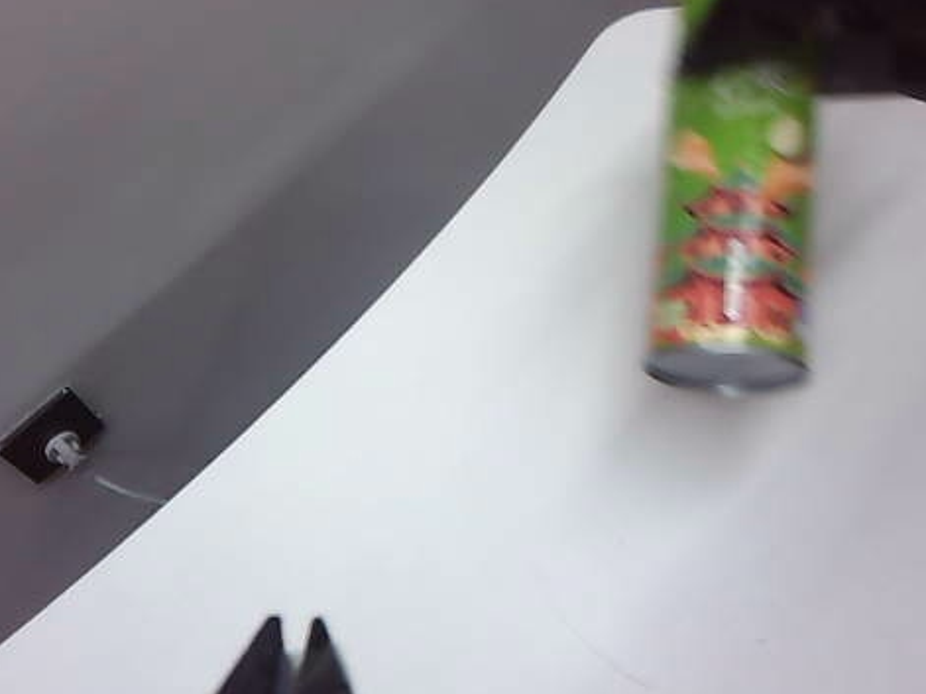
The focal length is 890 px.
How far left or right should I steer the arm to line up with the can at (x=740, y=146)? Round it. Roughly 16 cm right.
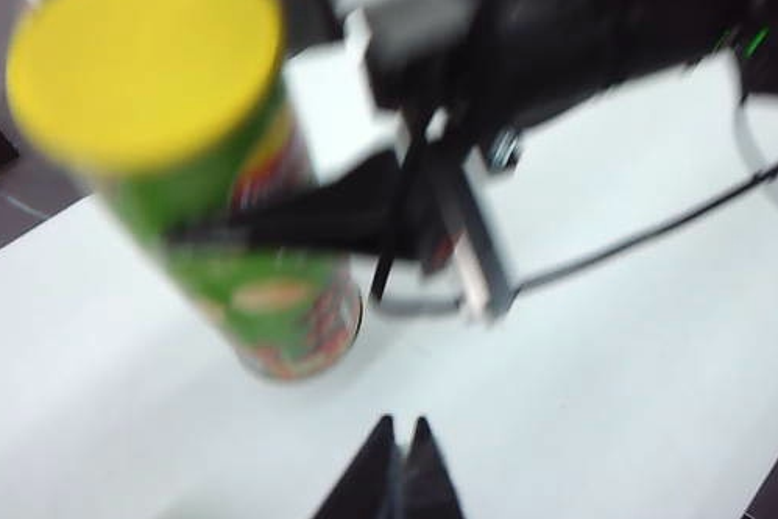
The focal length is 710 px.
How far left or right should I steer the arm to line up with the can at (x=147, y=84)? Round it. Roughly 8 cm left.
